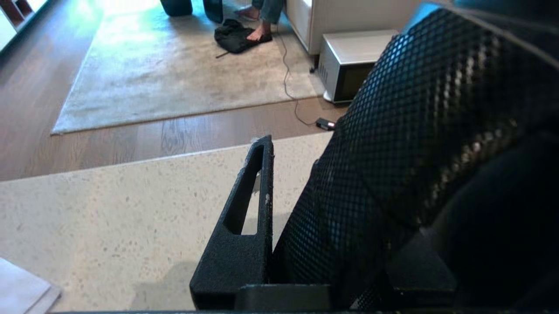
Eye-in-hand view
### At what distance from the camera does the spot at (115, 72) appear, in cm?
196.7 centimeters

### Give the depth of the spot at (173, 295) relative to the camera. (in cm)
21.8 centimeters

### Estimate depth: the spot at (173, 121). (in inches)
64.3 inches

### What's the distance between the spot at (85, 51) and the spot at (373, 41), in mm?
2137 millimeters

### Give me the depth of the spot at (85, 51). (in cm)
216.5 centimeters

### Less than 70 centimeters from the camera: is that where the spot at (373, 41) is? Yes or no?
no

